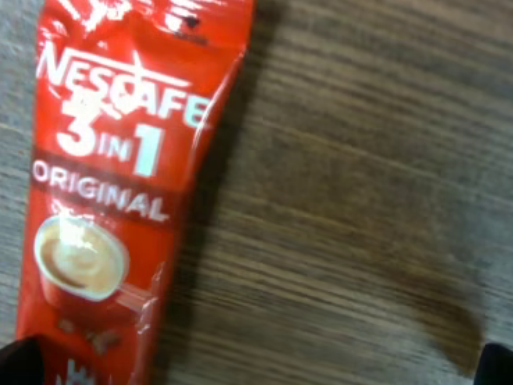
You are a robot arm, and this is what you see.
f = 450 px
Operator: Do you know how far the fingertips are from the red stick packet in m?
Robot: 0.07
